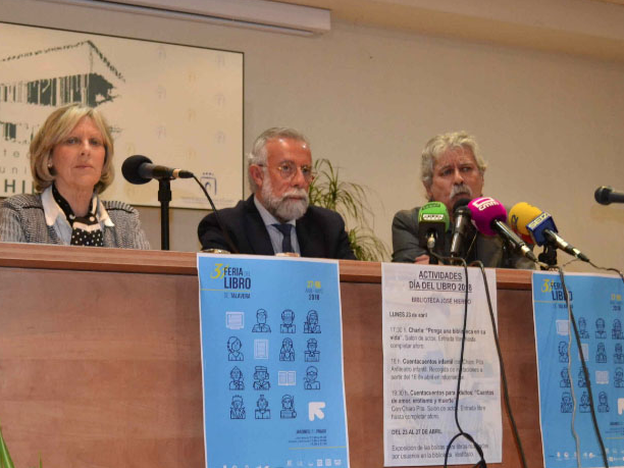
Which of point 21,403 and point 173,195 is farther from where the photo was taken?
point 173,195

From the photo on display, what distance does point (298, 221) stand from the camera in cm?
272

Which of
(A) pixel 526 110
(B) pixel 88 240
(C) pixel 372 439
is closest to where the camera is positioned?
(C) pixel 372 439

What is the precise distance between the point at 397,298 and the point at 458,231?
0.81 ft

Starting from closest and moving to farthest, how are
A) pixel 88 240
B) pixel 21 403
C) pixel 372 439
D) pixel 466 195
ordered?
pixel 21 403, pixel 372 439, pixel 88 240, pixel 466 195

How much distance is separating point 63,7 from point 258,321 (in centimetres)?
324

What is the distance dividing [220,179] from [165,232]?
2600mm

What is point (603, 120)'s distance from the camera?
18.7ft

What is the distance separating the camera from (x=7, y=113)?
13.2ft

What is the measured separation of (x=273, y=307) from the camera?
1.47m

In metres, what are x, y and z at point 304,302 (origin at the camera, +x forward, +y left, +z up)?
(1.49, 0.01, -0.11)

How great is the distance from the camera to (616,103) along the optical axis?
5.74m

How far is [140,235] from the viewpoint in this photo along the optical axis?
249cm

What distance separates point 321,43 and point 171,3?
0.89 m

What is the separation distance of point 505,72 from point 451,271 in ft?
13.1

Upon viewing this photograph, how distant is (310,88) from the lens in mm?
4811

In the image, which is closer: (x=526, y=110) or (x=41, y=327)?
(x=41, y=327)

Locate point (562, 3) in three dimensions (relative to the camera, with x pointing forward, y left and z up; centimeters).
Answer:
(516, -143, 132)

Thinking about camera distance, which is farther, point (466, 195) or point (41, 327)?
point (466, 195)

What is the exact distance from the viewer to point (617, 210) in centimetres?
570

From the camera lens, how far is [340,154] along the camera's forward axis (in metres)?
4.85

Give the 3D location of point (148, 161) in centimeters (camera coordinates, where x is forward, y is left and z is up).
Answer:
(196, 36, 16)

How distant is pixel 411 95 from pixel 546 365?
356 cm
